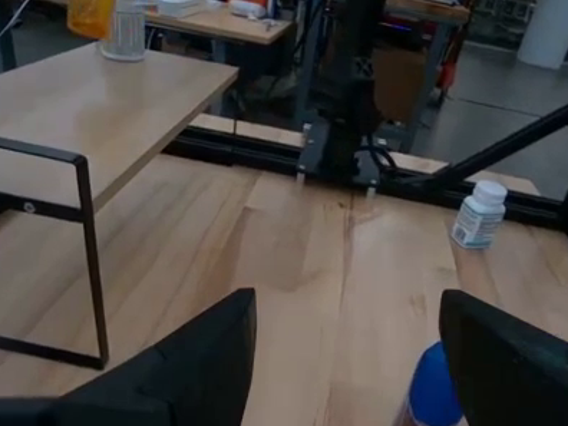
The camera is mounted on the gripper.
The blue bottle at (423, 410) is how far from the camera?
0.290 meters
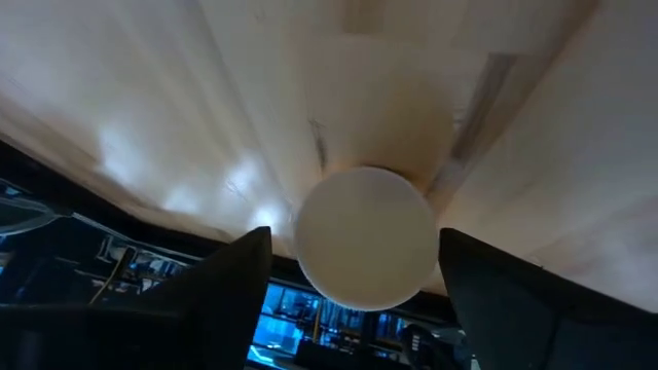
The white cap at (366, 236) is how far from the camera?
0.101 meters
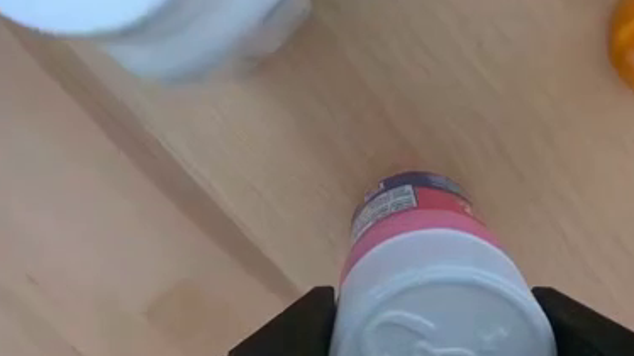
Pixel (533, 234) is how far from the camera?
0.174 meters
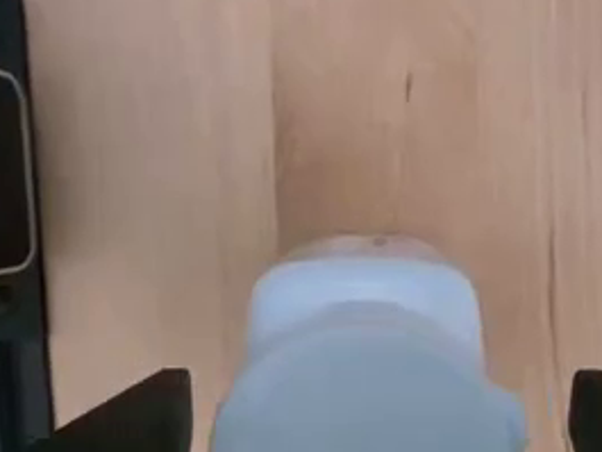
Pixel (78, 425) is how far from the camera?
0.083 meters
